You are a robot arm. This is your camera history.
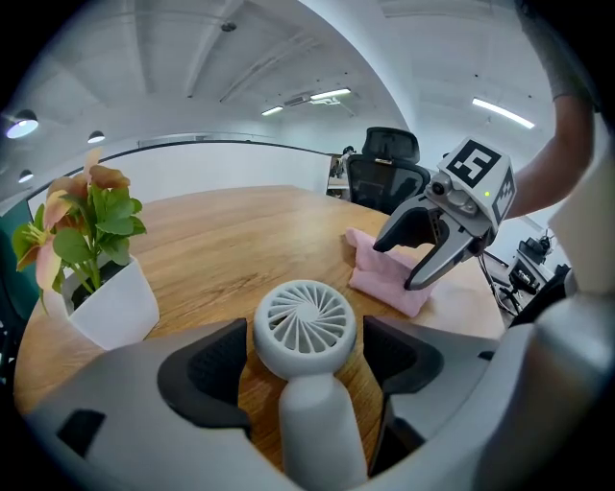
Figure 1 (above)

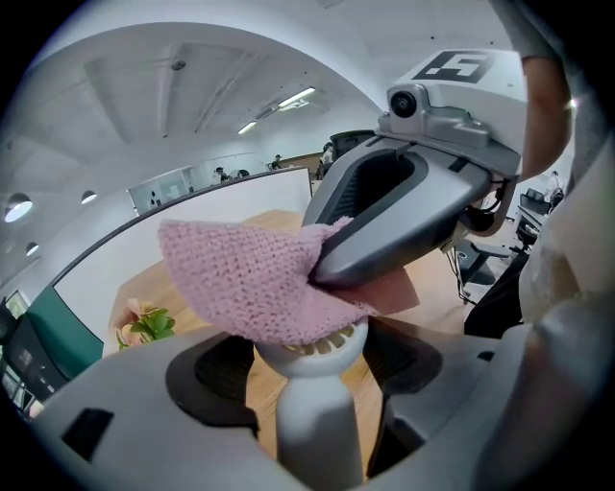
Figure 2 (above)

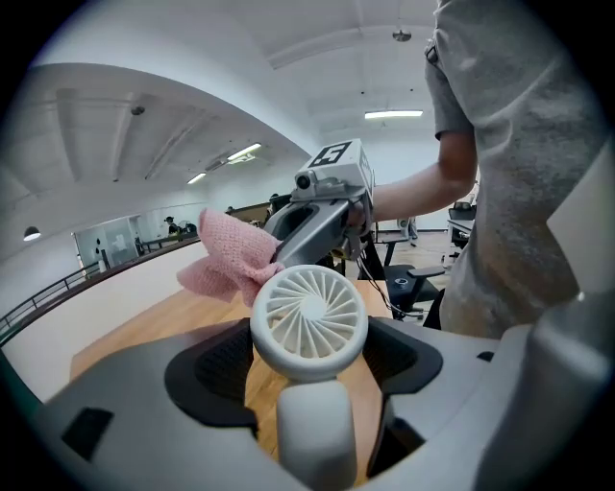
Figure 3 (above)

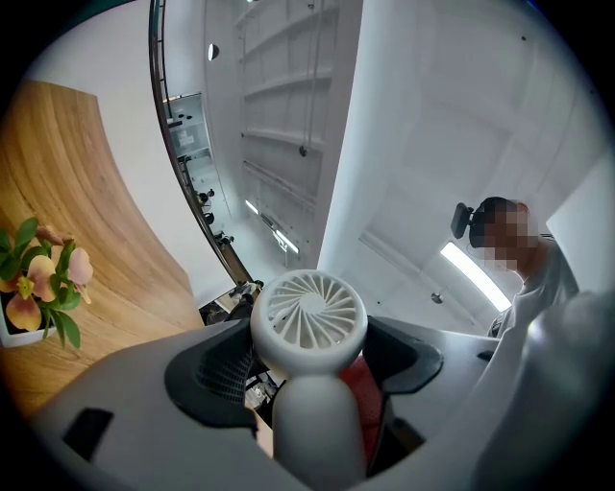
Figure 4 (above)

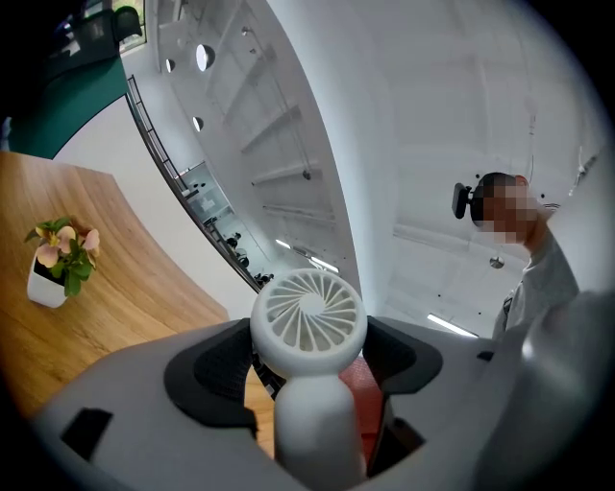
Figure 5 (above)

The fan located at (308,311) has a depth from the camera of nine centimetres.
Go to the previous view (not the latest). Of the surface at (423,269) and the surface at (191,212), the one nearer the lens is the surface at (191,212).
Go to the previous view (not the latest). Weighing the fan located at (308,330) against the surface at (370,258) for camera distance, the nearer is the fan located at (308,330).
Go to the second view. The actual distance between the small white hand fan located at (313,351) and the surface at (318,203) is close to nine centimetres.
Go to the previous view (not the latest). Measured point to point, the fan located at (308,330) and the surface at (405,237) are three hundred centimetres apart.
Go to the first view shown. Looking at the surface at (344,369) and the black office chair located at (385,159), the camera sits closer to the surface at (344,369).
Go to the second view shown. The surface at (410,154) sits eight centimetres from the camera.
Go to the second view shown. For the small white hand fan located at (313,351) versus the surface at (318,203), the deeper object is the surface at (318,203).
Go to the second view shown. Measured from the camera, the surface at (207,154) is four hundred thirty-three centimetres away.
